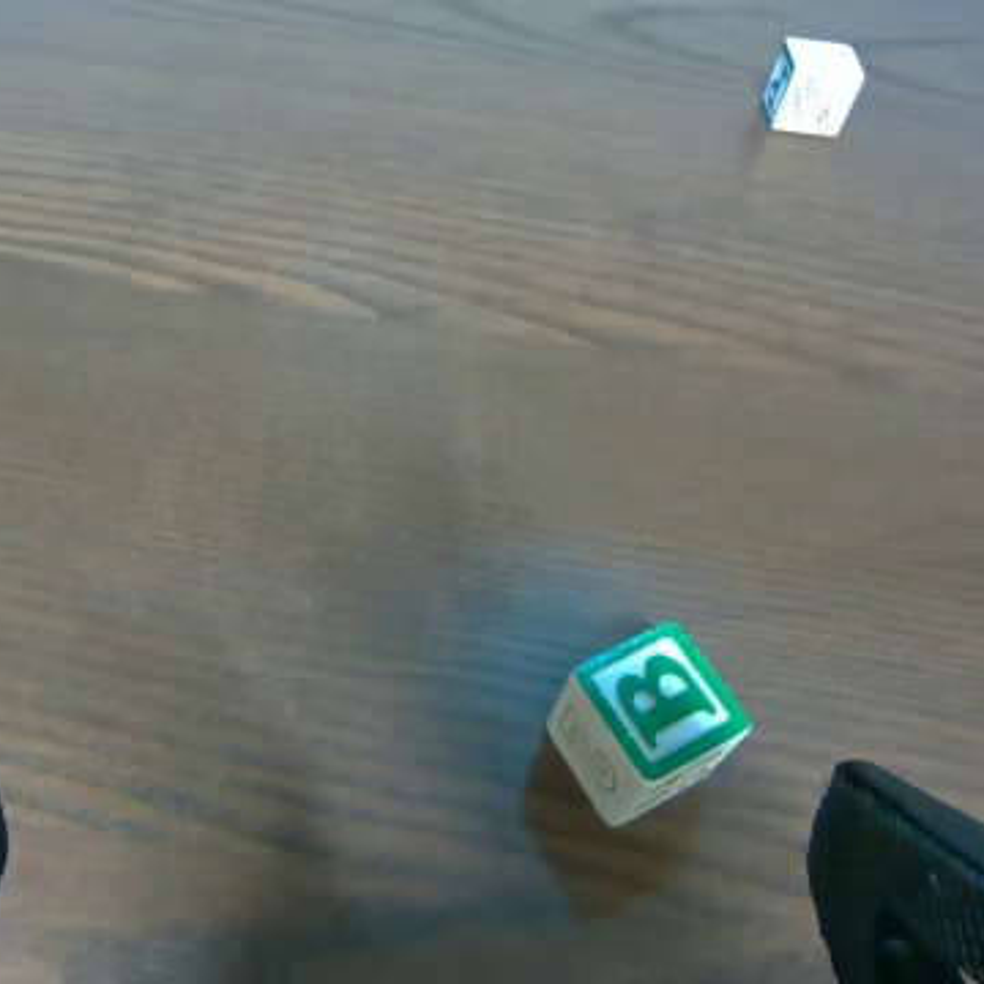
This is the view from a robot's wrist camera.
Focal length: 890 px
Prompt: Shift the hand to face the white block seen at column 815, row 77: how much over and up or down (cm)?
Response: right 17.8 centimetres, up 6.5 centimetres

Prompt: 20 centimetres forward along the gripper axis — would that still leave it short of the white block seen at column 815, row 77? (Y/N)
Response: Y

